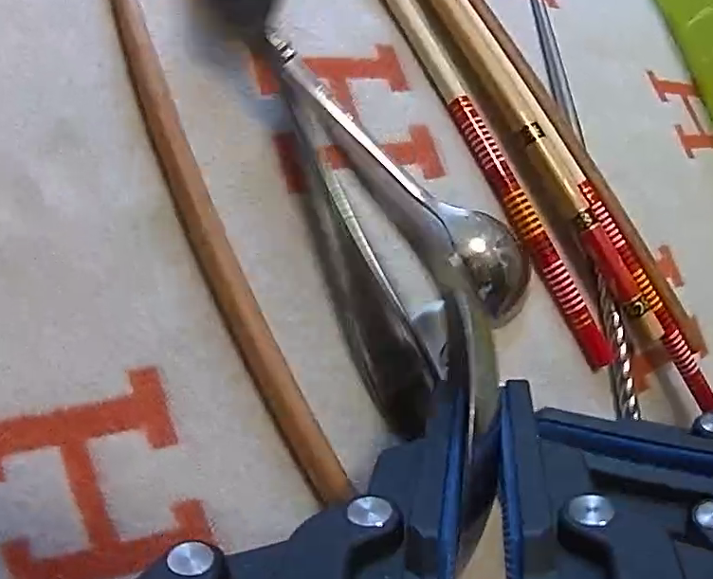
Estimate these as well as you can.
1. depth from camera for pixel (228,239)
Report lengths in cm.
12.2 centimeters
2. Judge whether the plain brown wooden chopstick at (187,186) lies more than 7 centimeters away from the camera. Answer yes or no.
Yes
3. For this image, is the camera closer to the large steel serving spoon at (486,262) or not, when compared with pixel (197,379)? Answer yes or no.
No
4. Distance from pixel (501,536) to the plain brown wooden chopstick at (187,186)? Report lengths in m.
0.104 meters
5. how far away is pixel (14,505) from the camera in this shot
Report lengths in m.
0.090 meters
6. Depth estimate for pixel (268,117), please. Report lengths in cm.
13.3 centimeters
